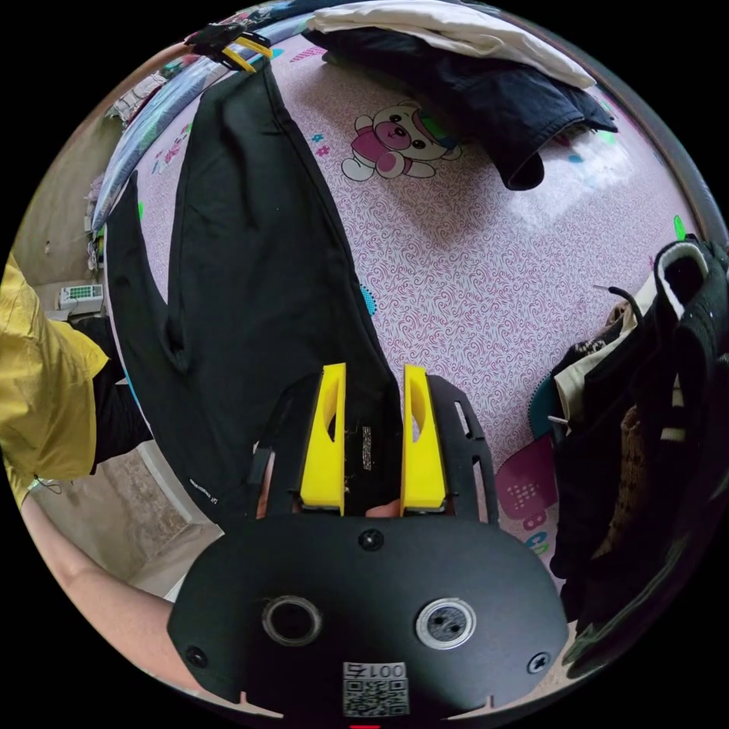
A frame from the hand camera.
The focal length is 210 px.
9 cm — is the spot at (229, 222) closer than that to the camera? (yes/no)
no
